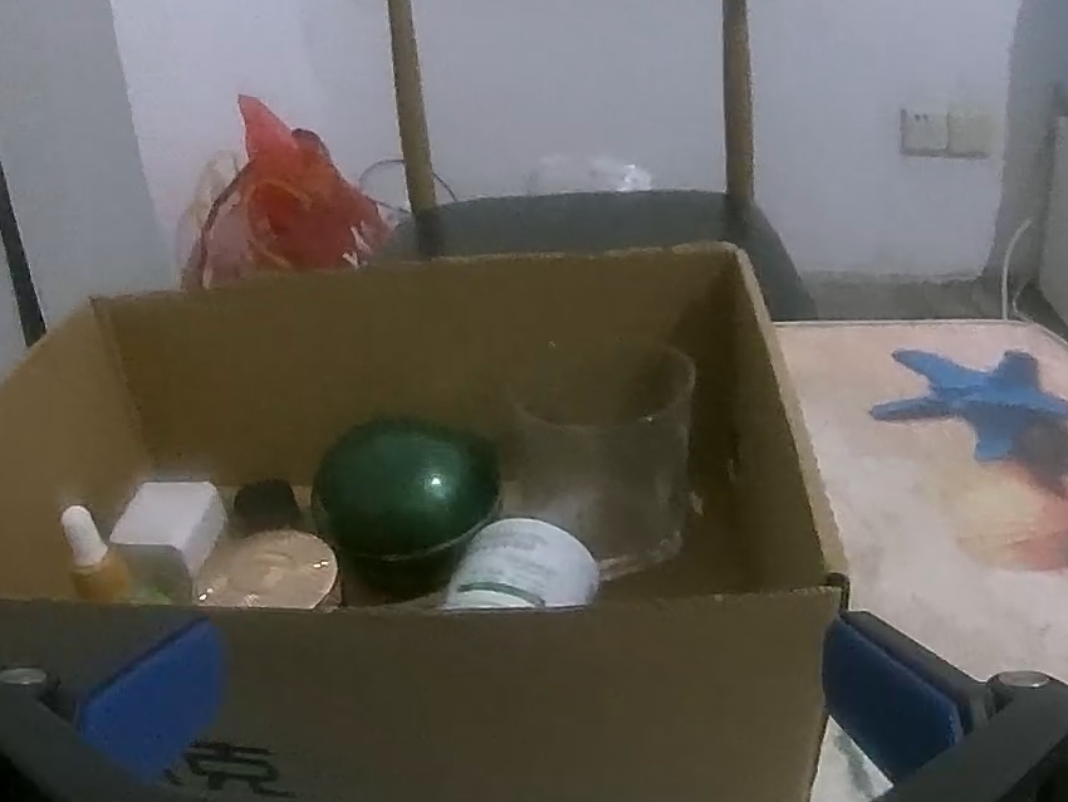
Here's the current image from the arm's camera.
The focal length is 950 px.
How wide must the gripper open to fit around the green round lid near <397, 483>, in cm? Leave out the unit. 7.7
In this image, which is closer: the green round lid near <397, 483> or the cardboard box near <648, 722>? cardboard box
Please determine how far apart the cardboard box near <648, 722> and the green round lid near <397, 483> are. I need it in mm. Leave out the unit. 171
